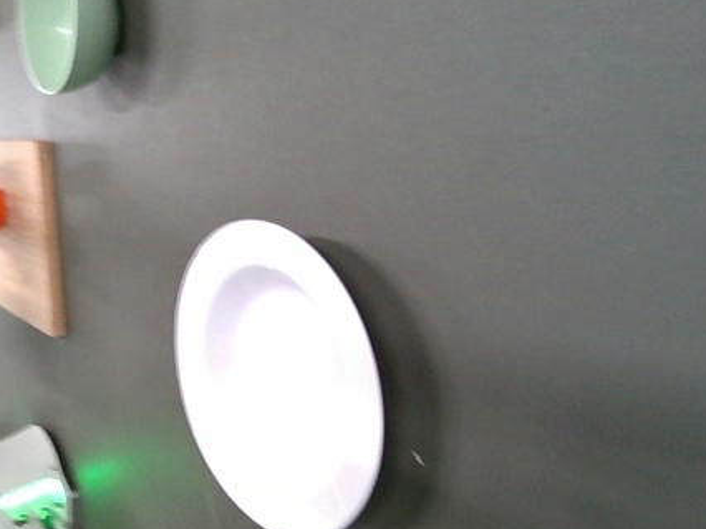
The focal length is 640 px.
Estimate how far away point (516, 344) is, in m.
0.319
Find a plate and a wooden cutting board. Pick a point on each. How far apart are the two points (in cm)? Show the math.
Plate: pixel (277, 377), depth ≈ 46.0 cm
Wooden cutting board: pixel (17, 261), depth ≈ 86.2 cm
Offset across the image ≈ 37.0 cm
Depth offset = 86.2 - 46.0 = 40.2 cm
Straight-line distance = √(offset across the image² + depth offset²) = √(37.0² + 40.2²) = 54.6 cm
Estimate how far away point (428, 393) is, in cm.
36.8
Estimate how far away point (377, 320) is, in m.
0.390
